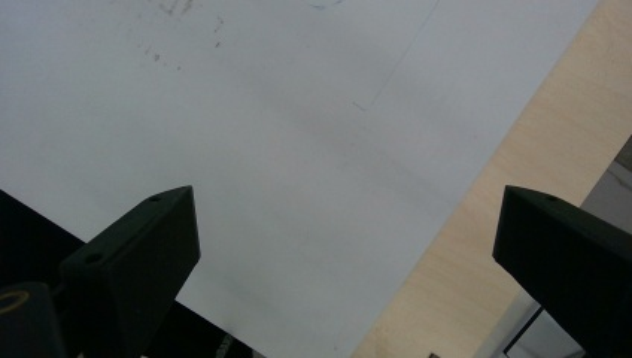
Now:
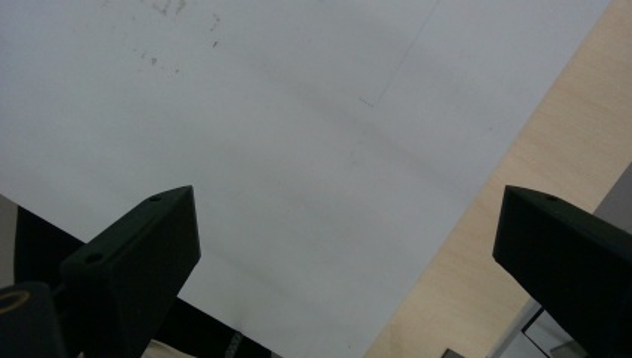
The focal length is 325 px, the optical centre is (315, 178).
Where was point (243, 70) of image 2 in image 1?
[243, 71]
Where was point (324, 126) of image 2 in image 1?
[318, 127]
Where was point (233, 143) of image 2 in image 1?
[229, 140]
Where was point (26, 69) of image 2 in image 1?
[28, 59]
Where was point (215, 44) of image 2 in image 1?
[217, 44]
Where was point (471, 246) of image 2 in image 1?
[456, 251]
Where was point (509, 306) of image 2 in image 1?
[491, 311]
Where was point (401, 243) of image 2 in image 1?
[389, 244]
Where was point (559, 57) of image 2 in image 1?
[537, 74]
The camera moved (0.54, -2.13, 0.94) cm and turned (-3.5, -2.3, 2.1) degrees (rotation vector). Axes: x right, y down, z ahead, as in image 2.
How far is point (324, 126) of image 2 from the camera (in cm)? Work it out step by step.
In image 1: (318, 127)
Lens distortion: small
Without the rotation = (318, 127) rotated by (3.5, 2.3, -2.1) degrees = (329, 106)
Disparity in y = 106 - 126 = -20 px
Pixels from centre = 106 - 178 = -72 px
Depth = (focal length * move down - pixels from centre * move ahead) / disparity = (325 * (-2.13) - (-72) * 0.94) / (-20) = (-692.25 - (-67.68)) / (-20) = -624.57 / (-20) = 31.2 cm
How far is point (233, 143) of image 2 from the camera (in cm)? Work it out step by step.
In image 1: (229, 140)
Lens distortion: small
Without the rotation = (229, 140) rotated by (3.5, 2.3, -2.1) degrees = (240, 123)
Disparity in y = 123 - 143 = -20 px
Pixels from centre = 123 - 178 = -55 px
Depth = (focal length * move down - pixels from centre * move ahead) / disparity = (325 * (-2.13) - (-55) * 0.94) / (-20) = (-692.25 - (-51.7)) / (-20) = -640.55 / (-20) = 32.0 cm
